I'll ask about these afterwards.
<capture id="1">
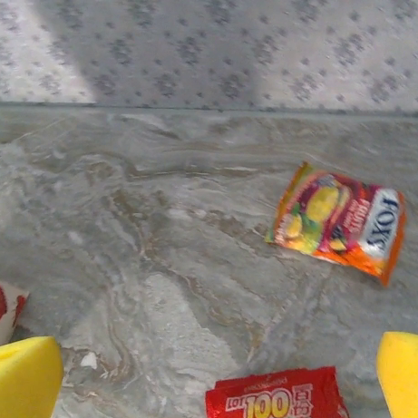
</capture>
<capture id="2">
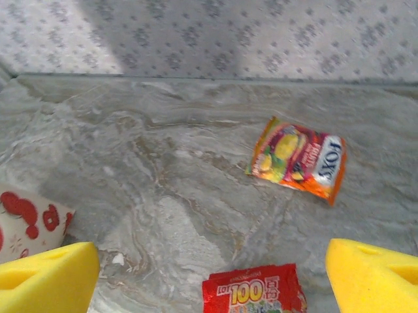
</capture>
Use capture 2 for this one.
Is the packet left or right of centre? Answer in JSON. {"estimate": "right"}
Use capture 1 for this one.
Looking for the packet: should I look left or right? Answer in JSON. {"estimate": "right"}
